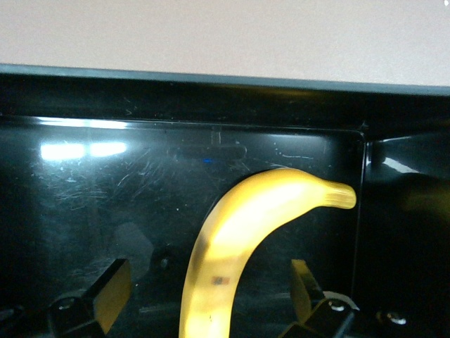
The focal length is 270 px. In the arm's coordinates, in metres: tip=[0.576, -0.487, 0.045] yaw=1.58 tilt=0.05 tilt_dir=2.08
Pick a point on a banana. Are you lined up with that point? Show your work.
Banana: at (272, 197)
Going straight down, the gripper lands at: (210, 269)
Error right in the picture: about 0.040 m
Error up in the picture: about 0.045 m
Picture right, in the arm's axes = (cos(yaw), sin(yaw)) = (cos(1.58), sin(1.58)) = (-0.009, 1.000)
Picture up, in the arm's axes = (-sin(yaw), cos(yaw)) = (-1.000, -0.009)
Move = error right * picture right + error up * picture up = 0.040 * (-0.009, 1.000) + 0.045 * (-1.000, -0.009) = (-0.045, 0.040) m
Target = tip + move = (0.576, -0.487) + (-0.045, 0.040) = (0.531, -0.447) m
Distance to move = sqrt((-0.045)^2 + 0.040^2) = 0.060 m
Lined up (within 0.02 m)? 0.060 >= 0.02, so no
